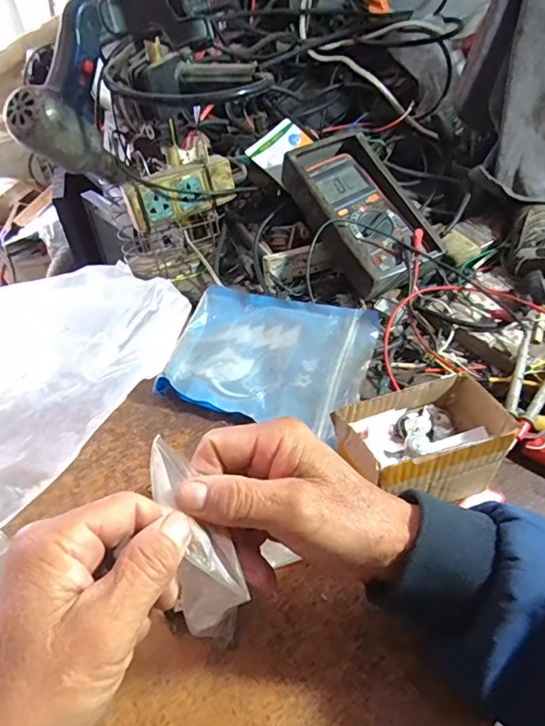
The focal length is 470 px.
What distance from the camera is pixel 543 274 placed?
521 millimetres

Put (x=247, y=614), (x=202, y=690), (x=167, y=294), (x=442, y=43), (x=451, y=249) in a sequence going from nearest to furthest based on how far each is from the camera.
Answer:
(x=202, y=690), (x=247, y=614), (x=167, y=294), (x=451, y=249), (x=442, y=43)

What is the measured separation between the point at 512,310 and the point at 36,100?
51.7 centimetres

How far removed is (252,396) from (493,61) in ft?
1.777

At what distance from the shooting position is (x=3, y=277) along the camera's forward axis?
1.913 metres

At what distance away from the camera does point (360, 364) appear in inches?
17.67

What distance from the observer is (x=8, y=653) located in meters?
0.174

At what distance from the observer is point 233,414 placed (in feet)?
1.442

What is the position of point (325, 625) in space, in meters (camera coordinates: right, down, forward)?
(0.035, 0.172, 0.308)

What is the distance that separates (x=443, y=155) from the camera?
2.327ft

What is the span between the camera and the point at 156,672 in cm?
29.3

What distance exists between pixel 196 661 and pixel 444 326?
0.392 m

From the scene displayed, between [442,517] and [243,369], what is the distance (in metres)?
0.263

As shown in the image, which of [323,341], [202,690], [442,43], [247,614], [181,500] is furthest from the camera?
[442,43]

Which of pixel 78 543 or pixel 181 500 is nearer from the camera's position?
pixel 78 543

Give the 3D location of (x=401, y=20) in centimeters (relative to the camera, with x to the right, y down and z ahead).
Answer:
(23.2, -61.4, 84.0)

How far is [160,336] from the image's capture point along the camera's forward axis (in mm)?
440

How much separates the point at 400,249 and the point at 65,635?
0.494m

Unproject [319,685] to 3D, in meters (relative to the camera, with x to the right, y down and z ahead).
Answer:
(0.028, 0.196, 0.284)

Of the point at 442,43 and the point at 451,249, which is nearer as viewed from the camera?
the point at 451,249

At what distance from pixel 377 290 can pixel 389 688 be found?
0.388 meters

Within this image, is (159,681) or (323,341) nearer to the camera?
(159,681)

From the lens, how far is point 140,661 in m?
0.298
